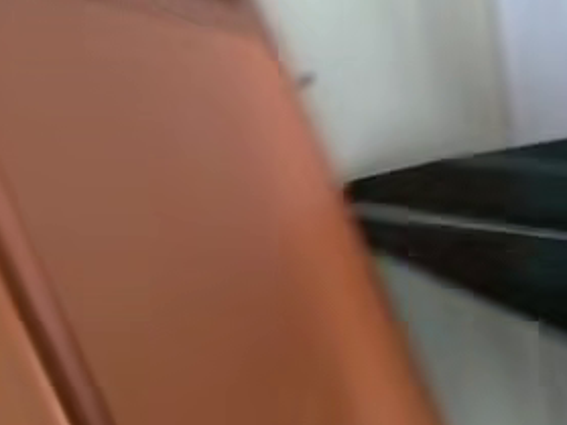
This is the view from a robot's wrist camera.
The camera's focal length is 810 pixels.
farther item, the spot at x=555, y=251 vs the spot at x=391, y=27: the spot at x=391, y=27
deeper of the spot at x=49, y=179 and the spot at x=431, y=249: the spot at x=431, y=249
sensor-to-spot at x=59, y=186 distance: 66 millimeters
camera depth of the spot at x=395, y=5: 161 millimeters
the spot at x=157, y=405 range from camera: 65 millimeters
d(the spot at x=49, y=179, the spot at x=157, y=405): 19 millimeters
